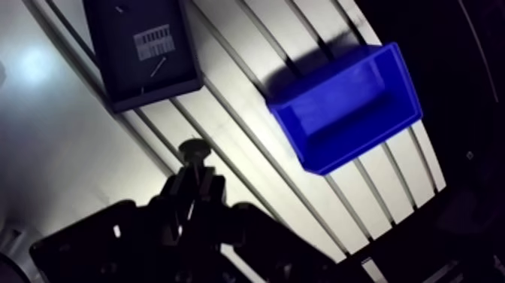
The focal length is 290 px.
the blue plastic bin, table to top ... 74 millimetres.
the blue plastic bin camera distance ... 383 millimetres.
